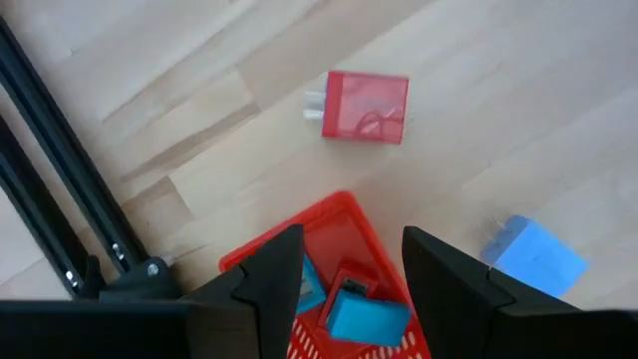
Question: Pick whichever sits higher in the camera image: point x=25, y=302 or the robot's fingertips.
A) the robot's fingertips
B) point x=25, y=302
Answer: A) the robot's fingertips

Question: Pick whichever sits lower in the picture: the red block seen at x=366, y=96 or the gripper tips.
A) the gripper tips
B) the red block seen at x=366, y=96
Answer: A) the gripper tips

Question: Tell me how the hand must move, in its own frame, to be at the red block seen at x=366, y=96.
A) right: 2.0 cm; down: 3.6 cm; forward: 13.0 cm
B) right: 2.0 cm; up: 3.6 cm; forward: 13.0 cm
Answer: B) right: 2.0 cm; up: 3.6 cm; forward: 13.0 cm

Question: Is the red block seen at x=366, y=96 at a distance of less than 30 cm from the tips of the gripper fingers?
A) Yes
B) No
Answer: A) Yes

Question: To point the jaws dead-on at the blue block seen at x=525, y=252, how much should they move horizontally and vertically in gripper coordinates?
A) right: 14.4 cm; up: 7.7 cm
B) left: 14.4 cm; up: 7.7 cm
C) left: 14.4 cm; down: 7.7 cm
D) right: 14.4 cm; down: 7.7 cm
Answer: D) right: 14.4 cm; down: 7.7 cm

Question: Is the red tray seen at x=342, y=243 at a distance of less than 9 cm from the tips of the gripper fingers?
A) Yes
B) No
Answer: B) No

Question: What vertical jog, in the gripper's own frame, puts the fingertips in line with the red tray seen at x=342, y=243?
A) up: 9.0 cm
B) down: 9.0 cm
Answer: B) down: 9.0 cm

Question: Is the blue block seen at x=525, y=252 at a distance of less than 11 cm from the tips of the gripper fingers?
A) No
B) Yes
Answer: A) No

